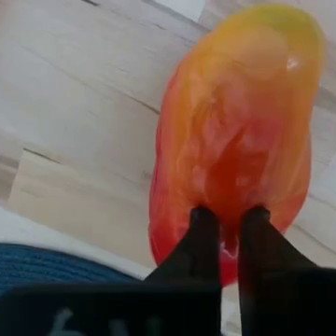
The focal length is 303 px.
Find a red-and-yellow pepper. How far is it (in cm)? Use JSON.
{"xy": [238, 140], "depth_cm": 10.5}
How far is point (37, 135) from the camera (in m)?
0.154
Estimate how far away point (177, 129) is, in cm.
11.3
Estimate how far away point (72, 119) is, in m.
0.151
